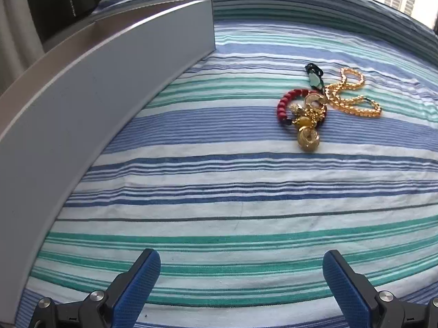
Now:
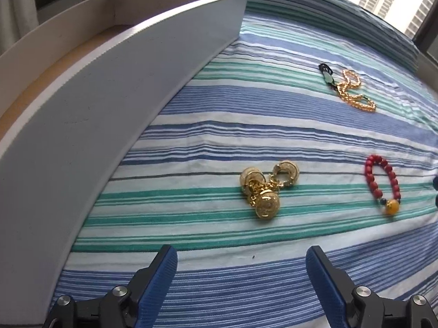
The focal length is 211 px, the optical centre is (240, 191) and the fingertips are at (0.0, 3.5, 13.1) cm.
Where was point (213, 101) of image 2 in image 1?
[151, 134]
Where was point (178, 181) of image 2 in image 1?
[97, 226]
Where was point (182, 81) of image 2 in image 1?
[128, 115]
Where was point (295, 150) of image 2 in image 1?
[228, 187]
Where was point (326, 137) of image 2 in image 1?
[287, 162]
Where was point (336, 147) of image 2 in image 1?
[299, 176]
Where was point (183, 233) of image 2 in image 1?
[92, 277]
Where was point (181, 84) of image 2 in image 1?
[128, 116]
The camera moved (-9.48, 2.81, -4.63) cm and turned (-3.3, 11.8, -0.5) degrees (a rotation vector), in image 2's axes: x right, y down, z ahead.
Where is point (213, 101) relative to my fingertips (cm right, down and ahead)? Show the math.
Same point in image 1: (151, 134)
Lens distortion: noticeable, but triangulation still works here
With the camera's turn undone = (151, 134) rotated by (3.3, -11.8, 0.5) degrees = (92, 112)
Shift in x = 92 - 213 = -121 px
Pixels from centre = 92 - 240 = -148 px
Depth = (focal length · move right - pixels from centre · move ahead) / shift = (211 · (-9.48) - (-148) · (-4.63)) / (-121) = (-2000.28 - 685.24) / (-121) = -2685.52 / (-121) = 22.2 cm
Right of the camera ≈ -3.1 cm
Down from the camera ≈ -10.1 cm
From the fingertips = (right, down, depth) - fingertips = (-3.1, -10.1, 22.2) - (0.0, 3.5, 13.1) = (-3.1, -13.6, 9.1) cm
Would the fingertips close on that exact spot? no
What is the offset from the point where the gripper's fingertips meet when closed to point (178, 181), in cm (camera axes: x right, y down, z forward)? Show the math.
Same point in image 1: (97, 226)
Lens distortion: too large to triangulate
Depth by eye ≈ 16.3 cm
Right of the camera ≈ -5.0 cm
Down from the camera ≈ -0.8 cm
From the fingertips = (right, down, depth) - fingertips = (-5.0, -0.8, 16.3) - (0.0, 3.5, 13.1) = (-5.0, -4.3, 3.2) cm
Would the fingertips close on that exact spot? no
